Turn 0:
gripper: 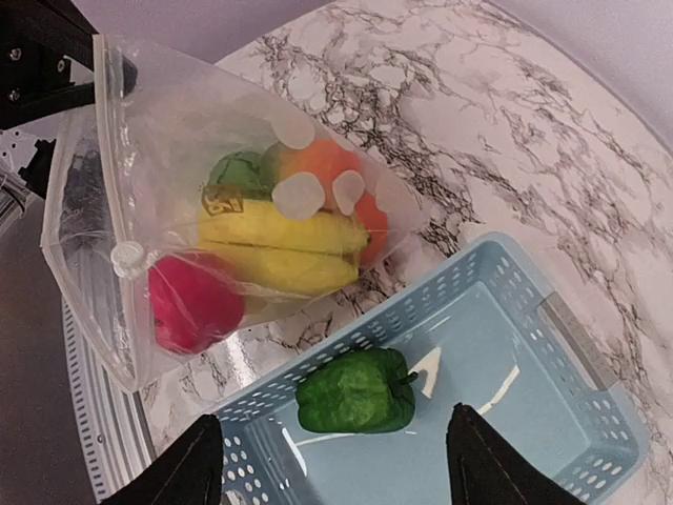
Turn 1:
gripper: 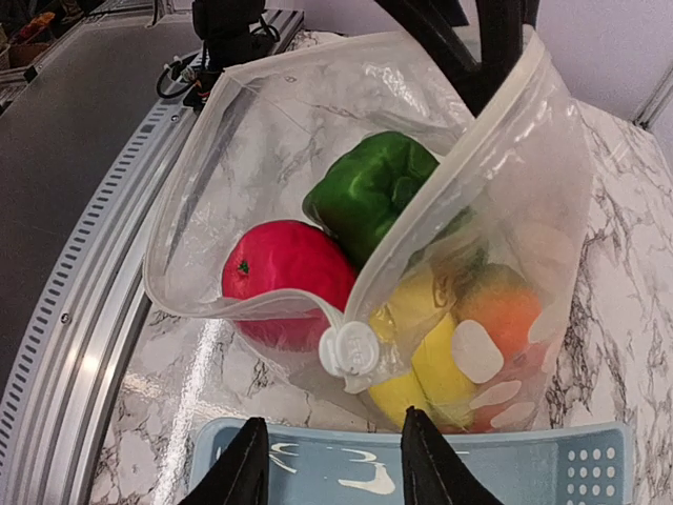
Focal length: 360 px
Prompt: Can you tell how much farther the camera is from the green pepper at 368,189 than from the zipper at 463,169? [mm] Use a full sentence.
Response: From the viewpoint, the green pepper at 368,189 is farther than the zipper at 463,169 by approximately 93 mm.

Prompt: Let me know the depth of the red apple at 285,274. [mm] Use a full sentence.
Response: From the viewpoint of this photo, the red apple at 285,274 is 172 mm away.

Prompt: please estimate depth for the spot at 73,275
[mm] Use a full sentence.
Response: Along the camera's viewing axis, the spot at 73,275 is 311 mm out.

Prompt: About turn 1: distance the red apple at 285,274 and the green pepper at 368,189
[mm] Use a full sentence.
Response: The vector from the red apple at 285,274 to the green pepper at 368,189 has a length of 57 mm.

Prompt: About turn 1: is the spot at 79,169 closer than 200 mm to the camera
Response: no

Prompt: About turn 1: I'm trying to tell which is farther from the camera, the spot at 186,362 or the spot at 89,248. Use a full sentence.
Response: Of the spot at 186,362 and the spot at 89,248, the camera is farther from the spot at 89,248.

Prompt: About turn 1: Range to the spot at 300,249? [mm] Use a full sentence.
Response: The camera sees the spot at 300,249 at a depth of 179 mm.

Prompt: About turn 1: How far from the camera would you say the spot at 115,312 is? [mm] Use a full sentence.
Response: The distance between the lens and the spot at 115,312 is 295 mm.

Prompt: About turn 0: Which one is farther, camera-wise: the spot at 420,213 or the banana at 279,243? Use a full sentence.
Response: Of the two, the spot at 420,213 and the banana at 279,243, the farther is the spot at 420,213.

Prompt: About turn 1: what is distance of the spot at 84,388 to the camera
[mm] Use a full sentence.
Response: The distance between the camera and the spot at 84,388 comes out to 258 mm.

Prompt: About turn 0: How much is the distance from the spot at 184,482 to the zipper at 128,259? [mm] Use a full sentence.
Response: The straight-line distance between the spot at 184,482 and the zipper at 128,259 is 102 mm.

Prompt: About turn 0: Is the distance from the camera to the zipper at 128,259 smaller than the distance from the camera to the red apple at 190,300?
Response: yes

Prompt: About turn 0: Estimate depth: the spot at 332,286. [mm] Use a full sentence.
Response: The estimated depth of the spot at 332,286 from the camera is 272 mm.

